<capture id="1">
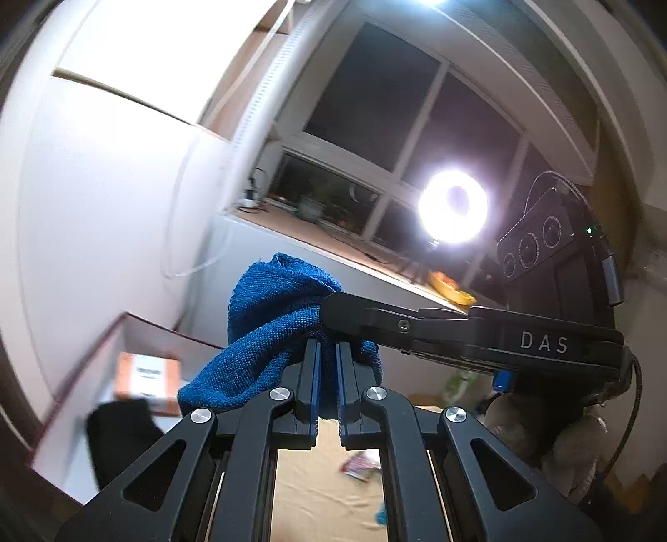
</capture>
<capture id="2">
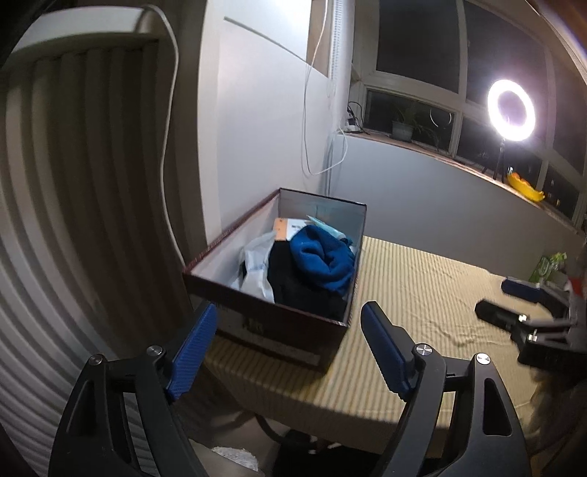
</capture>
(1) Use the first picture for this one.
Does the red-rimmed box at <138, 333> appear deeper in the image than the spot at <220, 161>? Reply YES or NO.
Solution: NO.
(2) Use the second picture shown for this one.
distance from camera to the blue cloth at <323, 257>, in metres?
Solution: 0.344 metres.
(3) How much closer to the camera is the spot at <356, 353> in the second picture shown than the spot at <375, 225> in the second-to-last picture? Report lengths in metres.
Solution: 1.146 metres.
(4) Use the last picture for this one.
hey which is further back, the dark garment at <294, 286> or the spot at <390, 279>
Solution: The spot at <390, 279>.
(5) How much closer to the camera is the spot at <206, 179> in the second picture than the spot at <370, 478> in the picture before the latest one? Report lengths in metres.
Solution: 0.078 metres.
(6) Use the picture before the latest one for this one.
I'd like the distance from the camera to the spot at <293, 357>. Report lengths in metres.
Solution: 0.115 metres.
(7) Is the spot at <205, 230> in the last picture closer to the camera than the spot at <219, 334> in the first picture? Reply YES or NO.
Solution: YES.
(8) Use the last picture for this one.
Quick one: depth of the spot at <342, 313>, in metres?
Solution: 0.254 metres.
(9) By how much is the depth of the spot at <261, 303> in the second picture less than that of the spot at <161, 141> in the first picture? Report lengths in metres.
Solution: 0.069 metres.
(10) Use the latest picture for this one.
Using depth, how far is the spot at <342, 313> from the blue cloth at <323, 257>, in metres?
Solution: 0.110 metres.
